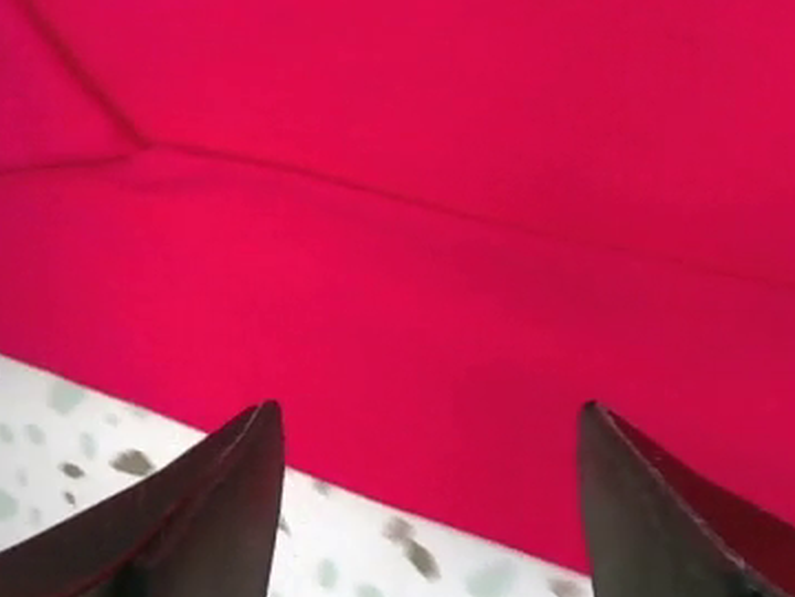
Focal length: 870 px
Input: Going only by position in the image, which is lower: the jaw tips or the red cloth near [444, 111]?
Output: the jaw tips
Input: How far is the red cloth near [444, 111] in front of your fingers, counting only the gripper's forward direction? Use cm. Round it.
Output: around 15 centimeters
